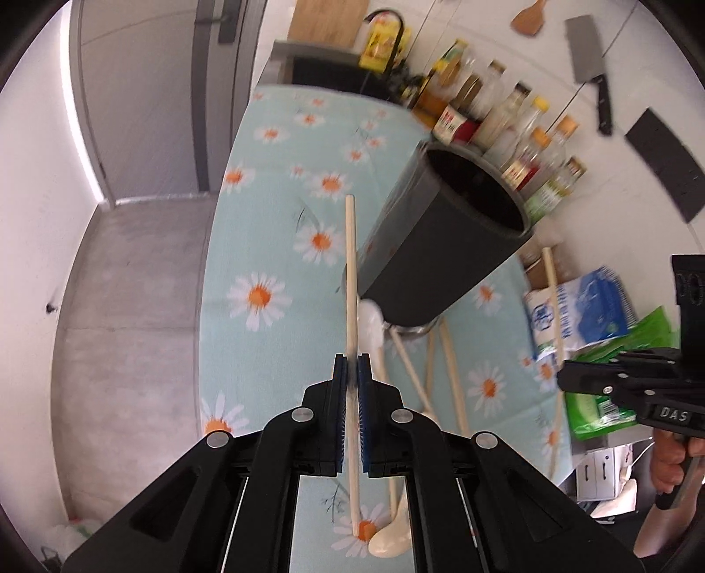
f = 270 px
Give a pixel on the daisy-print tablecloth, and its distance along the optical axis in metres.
(265,247), 0.279m
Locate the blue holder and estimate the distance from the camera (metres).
can't see any blue holder
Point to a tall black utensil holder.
(445,238)
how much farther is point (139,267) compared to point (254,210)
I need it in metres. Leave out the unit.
0.738
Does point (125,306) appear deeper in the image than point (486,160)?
yep
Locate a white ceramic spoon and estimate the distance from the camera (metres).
(370,322), 0.251m
